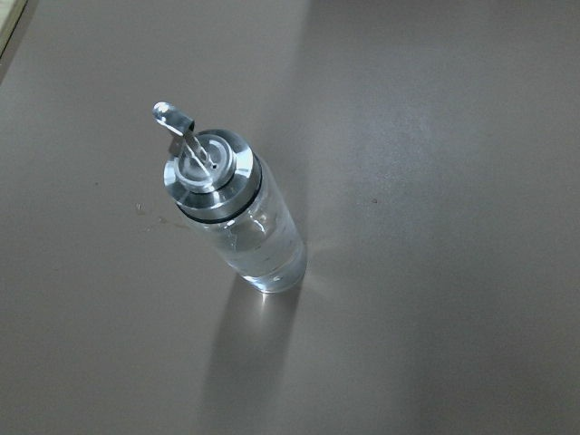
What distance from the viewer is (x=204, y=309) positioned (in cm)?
36.8

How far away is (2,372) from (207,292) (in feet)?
0.663

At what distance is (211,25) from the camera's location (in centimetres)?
49.9

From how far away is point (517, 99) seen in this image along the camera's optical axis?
0.391m

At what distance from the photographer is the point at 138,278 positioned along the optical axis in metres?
0.390

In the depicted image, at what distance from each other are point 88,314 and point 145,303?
0.056 metres

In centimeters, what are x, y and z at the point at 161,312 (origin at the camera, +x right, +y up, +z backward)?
(-11.5, -8.6, -37.4)

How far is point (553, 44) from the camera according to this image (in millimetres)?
406

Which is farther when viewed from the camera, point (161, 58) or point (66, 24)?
point (66, 24)

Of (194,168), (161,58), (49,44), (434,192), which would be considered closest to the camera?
(194,168)

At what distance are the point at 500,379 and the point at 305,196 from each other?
21.4 centimetres

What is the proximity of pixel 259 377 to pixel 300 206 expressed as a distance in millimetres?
152

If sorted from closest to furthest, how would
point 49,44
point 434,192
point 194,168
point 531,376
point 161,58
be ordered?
1. point 194,168
2. point 531,376
3. point 434,192
4. point 161,58
5. point 49,44

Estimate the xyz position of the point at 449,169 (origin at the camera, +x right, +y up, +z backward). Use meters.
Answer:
(0.142, 0.042, -0.376)

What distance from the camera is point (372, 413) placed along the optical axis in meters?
0.314

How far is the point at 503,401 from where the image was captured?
11.87 inches

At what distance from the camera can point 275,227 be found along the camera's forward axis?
0.880ft

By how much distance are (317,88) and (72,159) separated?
277 millimetres

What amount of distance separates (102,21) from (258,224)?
0.447 m

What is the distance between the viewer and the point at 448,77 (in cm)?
41.3

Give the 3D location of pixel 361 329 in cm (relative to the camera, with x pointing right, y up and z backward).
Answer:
(5.6, -9.1, -33.8)

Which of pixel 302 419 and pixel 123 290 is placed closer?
pixel 302 419

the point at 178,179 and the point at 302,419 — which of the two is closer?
the point at 178,179
